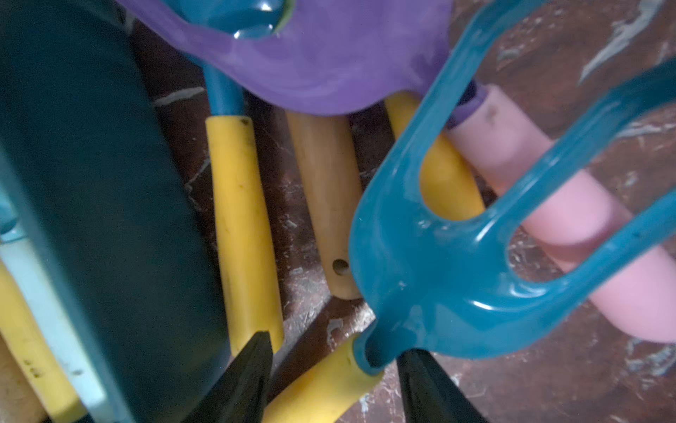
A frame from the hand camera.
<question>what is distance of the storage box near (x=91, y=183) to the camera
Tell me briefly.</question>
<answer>The storage box near (x=91, y=183) has a depth from the camera of 7.2 centimetres.</answer>
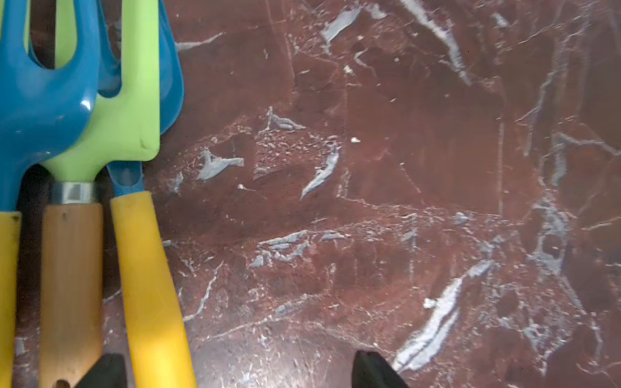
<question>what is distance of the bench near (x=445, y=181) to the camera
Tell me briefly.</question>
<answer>The bench near (x=445, y=181) has a depth from the camera of 24.7 centimetres.</answer>
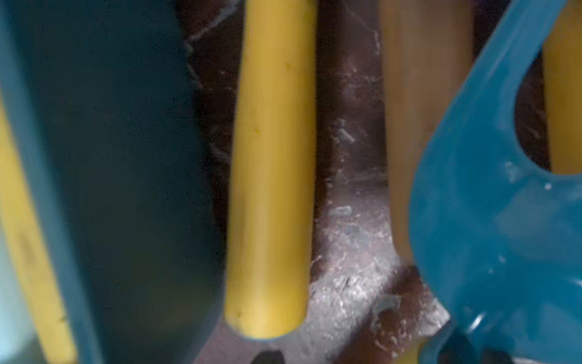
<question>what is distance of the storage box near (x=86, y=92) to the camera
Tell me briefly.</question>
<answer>The storage box near (x=86, y=92) has a depth from the camera of 9.1 centimetres.</answer>
